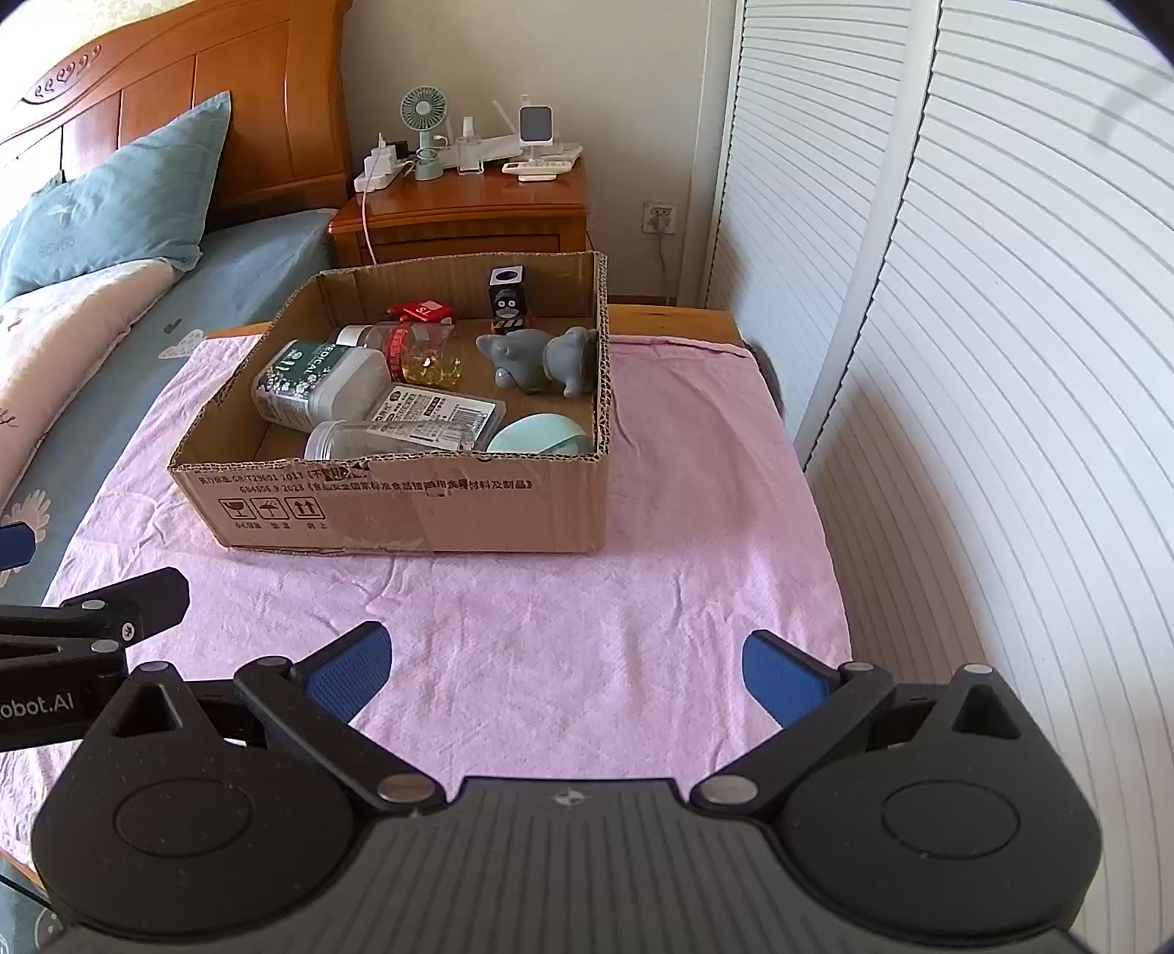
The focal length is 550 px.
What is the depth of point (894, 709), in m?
0.074
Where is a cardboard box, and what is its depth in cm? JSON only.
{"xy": [242, 472], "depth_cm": 24.9}
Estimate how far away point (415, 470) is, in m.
0.250
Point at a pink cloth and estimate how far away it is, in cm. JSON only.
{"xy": [601, 664], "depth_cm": 26.4}
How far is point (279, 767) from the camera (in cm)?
5.5
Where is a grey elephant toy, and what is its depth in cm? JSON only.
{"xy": [527, 359], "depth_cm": 33.6}
